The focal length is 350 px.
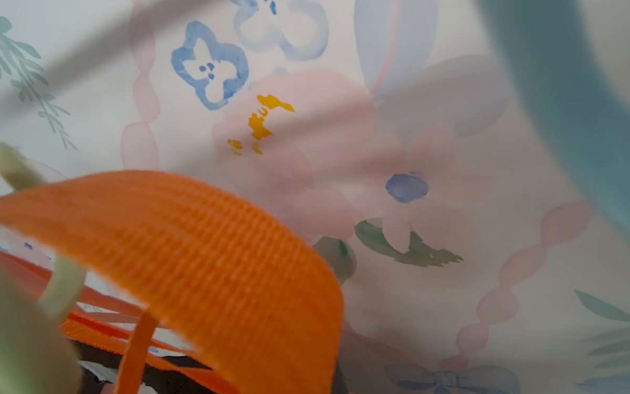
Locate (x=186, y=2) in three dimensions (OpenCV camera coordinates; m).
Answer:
(-0.086, -0.123, 0.234)

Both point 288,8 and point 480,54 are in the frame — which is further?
point 288,8

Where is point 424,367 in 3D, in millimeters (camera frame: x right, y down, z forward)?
(122, 177, 406)

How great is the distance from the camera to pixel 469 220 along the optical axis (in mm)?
264

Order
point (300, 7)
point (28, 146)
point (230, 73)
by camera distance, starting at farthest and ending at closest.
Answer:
point (28, 146), point (230, 73), point (300, 7)

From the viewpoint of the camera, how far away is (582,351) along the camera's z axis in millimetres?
307

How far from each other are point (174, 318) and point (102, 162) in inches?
14.19

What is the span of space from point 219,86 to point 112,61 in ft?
0.319

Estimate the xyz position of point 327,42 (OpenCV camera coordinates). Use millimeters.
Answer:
(8, -92, 218)

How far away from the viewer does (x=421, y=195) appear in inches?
10.47

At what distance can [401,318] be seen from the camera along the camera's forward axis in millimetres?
366

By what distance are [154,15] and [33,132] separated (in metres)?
0.231

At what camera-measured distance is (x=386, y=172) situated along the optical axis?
0.264 metres

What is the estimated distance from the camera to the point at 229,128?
0.289 metres

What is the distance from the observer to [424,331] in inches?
14.40

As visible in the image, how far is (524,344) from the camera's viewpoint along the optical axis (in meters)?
0.326

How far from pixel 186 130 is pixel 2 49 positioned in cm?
18.4

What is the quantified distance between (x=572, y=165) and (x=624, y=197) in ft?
0.117

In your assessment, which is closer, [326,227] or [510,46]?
[510,46]

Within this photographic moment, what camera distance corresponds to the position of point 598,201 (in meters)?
0.221

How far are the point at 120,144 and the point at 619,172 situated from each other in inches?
15.53

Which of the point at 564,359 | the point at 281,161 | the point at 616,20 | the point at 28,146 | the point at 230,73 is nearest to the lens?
the point at 616,20

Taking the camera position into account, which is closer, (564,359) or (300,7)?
(300,7)
